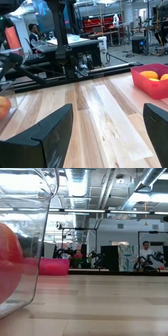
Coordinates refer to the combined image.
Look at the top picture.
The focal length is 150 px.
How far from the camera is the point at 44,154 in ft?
0.206

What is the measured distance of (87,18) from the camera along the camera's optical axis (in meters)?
4.897

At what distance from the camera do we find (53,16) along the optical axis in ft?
2.189

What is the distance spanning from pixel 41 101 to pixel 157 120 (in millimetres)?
572

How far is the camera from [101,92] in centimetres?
60.0

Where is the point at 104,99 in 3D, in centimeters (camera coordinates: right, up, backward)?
(7.3, -5.5, -53.3)

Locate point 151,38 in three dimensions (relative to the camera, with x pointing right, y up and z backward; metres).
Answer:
(2.198, 1.467, -4.799)

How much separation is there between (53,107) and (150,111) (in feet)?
1.584

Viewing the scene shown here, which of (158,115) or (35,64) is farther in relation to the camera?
(35,64)

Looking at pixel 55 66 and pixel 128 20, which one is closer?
pixel 55 66

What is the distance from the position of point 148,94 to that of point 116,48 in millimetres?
5227

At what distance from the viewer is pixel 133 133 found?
0.345 m

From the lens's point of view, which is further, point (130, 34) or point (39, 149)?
point (130, 34)

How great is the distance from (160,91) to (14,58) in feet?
1.491

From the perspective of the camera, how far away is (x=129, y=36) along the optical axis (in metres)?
5.121

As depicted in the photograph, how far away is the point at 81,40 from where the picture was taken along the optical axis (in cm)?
128.7

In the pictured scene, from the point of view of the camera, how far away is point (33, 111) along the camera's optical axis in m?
0.543
